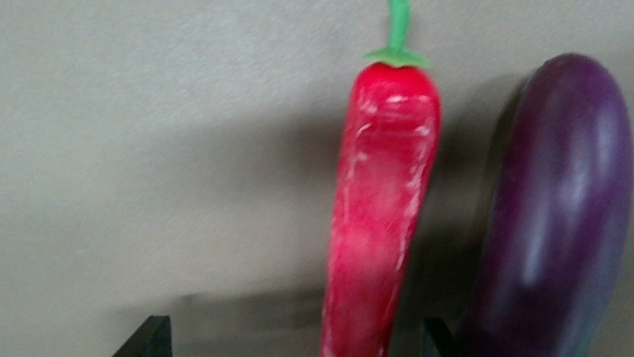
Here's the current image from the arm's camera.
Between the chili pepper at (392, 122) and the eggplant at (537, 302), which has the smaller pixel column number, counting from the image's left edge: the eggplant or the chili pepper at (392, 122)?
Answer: the chili pepper
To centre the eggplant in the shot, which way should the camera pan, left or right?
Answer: right
